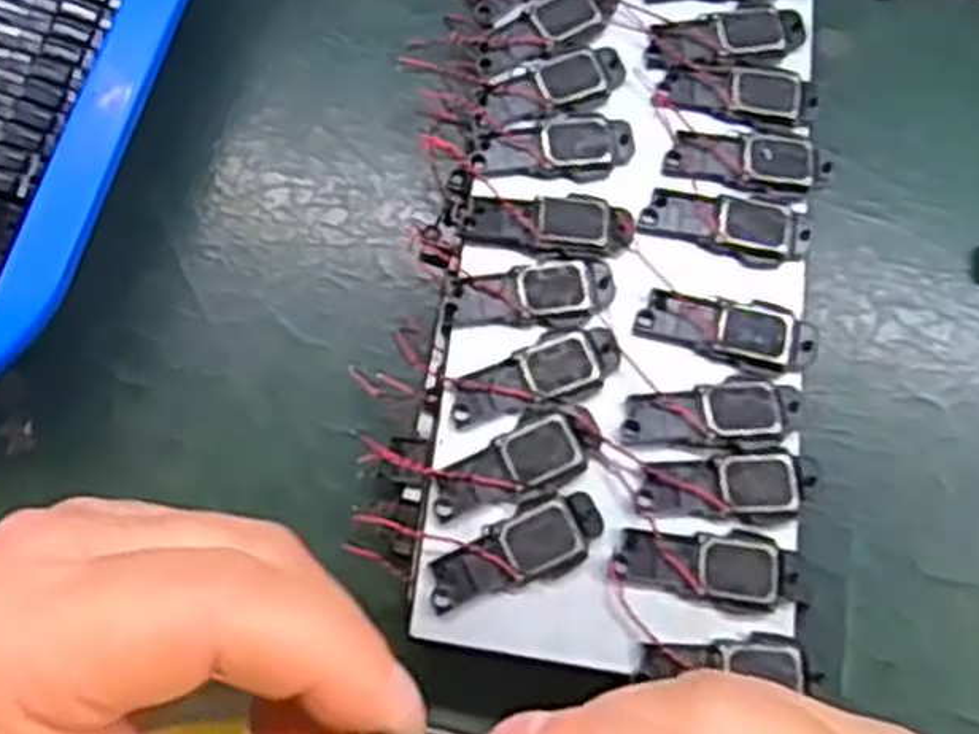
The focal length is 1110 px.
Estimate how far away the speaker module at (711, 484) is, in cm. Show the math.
Edge pixels: (632, 494), (810, 486)
Actual span ≈ 3.8 cm
Span in the image = √((810 - 632)² + (494 - 486)²) = 178 px
Distance from the camera = focal length · actual span / span in the image = 1110 · 3.8 / 178 = 23.7 cm
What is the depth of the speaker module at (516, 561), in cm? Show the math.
Edge pixels: (431, 576), (602, 522)
Actual span ≈ 3.8 cm
Span in the image = √((602 - 431)² + (576 - 522)²) = 179 px
Distance from the camera = focal length · actual span / span in the image = 1110 · 3.8 / 179 = 23.6 cm
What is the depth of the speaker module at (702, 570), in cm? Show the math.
Edge pixels: (610, 569), (795, 576)
Actual span ≈ 3.9 cm
Span in the image = √((795 - 610)² + (576 - 569)²) = 185 px
Distance from the camera = focal length · actual span / span in the image = 1110 · 3.9 / 185 = 23.4 cm
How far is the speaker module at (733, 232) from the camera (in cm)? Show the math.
Edge pixels: (644, 208), (807, 248)
Actual span ≈ 3.9 cm
Span in the image = √((807 - 644)² + (248 - 208)²) = 168 px
Distance from the camera = focal length · actual span / span in the image = 1110 · 3.9 / 168 = 25.8 cm
